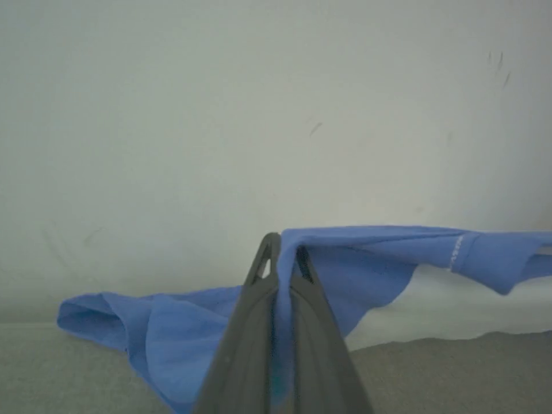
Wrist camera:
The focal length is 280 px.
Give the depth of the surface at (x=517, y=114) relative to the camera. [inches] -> 9.6 inches
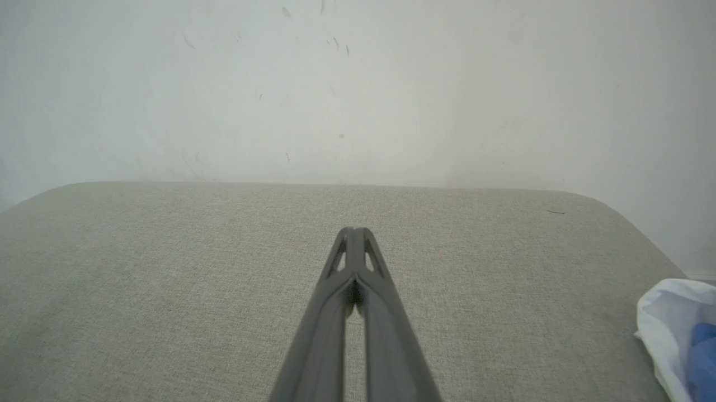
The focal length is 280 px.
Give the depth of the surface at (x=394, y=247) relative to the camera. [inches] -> 12.1 inches
